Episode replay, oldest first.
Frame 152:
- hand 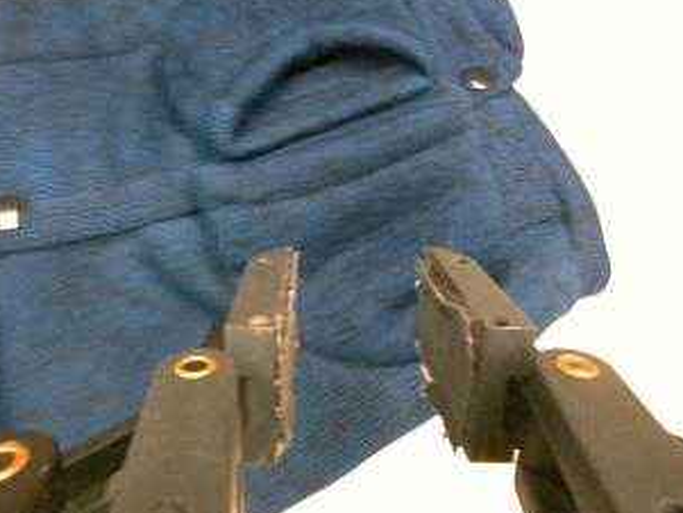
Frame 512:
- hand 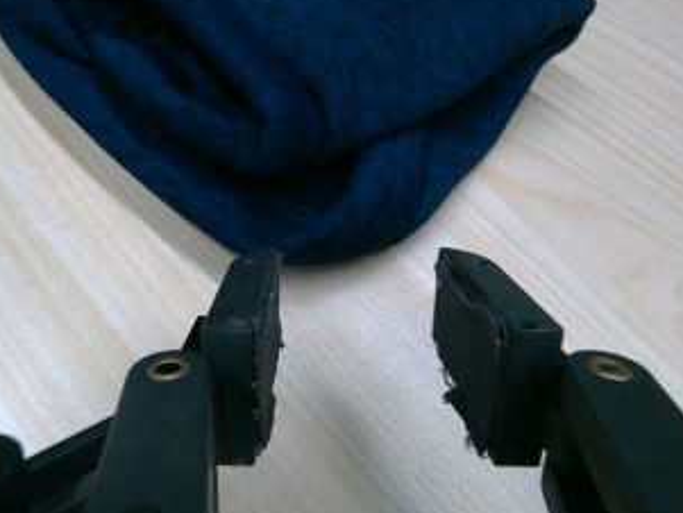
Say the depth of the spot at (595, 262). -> 0.174 m.
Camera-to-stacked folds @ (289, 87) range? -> 0.141 m.
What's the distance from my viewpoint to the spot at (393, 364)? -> 0.146 m.
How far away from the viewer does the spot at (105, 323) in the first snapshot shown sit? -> 0.153 m.
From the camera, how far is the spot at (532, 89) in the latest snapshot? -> 0.211 m.
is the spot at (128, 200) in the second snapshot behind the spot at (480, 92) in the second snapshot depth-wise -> No.
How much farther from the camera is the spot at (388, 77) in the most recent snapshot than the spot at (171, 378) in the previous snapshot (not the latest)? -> 0.091 m.
